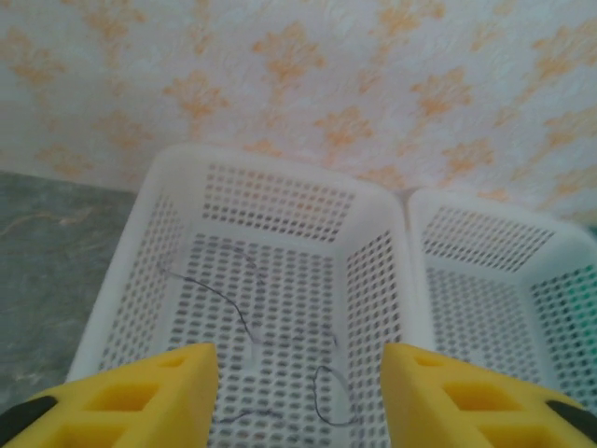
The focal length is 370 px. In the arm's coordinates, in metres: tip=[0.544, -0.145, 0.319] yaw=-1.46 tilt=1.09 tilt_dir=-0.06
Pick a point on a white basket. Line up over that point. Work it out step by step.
White basket: at (303, 243)
Going straight down, the gripper lands at: (204, 444)
Error right in the picture: about 0.091 m
Error up in the picture: about 0.217 m
Picture right, in the arm's axes = (cos(yaw), sin(yaw)) = (cos(-1.46), sin(-1.46)) = (0.111, -0.994)
Picture up, in the arm's axes = (-sin(yaw), cos(yaw)) = (0.994, 0.111)
Move = error right * picture right + error up * picture up = 0.091 * (0.111, -0.994) + 0.217 * (0.994, 0.111) = (0.226, -0.066) m
Goal = tip + move = (0.544, -0.145) + (0.226, -0.066) = (0.770, -0.211) m
Distance to move = sqrt(0.226^2 + (-0.066)^2) = 0.235 m
Lined up to begin with (within 0.02 m)? 0.235 >= 0.02, so no
